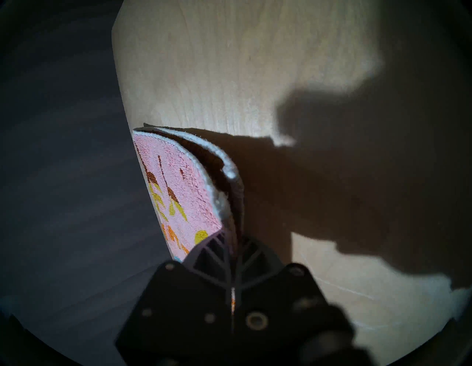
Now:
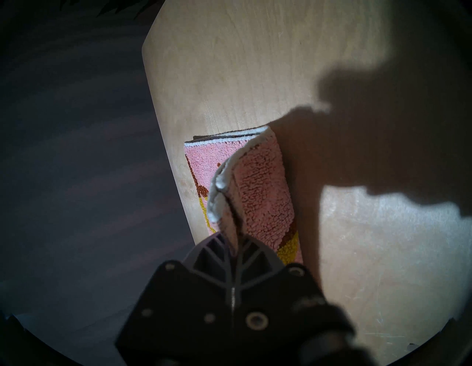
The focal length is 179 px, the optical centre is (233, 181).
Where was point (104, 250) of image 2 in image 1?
[77, 234]
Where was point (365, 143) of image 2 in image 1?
[310, 197]
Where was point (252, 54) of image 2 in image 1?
[201, 62]
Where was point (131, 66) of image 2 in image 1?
[109, 43]
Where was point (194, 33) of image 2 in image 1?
[151, 25]
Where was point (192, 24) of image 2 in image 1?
[149, 14]
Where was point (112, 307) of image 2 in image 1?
[87, 290]
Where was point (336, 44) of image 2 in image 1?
[291, 68]
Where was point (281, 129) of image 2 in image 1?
[229, 155]
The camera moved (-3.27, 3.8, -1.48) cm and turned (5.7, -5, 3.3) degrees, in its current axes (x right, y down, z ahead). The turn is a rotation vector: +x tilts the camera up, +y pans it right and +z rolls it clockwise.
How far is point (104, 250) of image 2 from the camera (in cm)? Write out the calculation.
Match in image 1: (77, 234)
Lens distortion: too large to triangulate
Estimated depth: about 82.8 cm
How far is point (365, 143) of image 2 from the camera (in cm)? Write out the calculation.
Match in image 1: (310, 197)
Lens distortion: too large to triangulate
Estimated depth: about 10.1 cm
